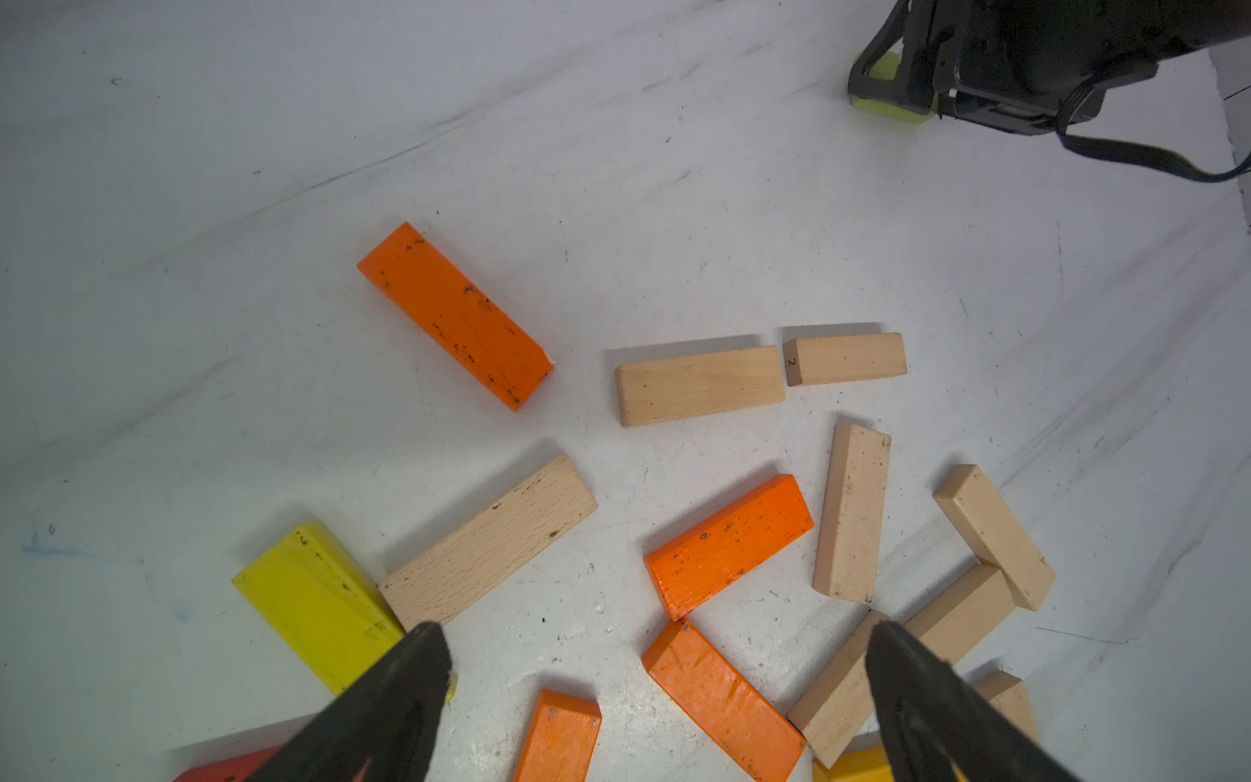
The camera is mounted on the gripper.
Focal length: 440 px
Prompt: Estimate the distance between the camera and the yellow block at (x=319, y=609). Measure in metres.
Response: 0.170 metres.

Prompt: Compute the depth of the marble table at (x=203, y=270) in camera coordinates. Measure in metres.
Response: 0.184 metres.

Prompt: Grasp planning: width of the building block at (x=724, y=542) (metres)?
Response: 0.032 metres.

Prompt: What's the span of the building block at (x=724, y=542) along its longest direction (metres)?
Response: 0.090 metres.

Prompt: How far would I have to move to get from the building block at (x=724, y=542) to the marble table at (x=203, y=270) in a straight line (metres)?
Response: 0.257 metres.

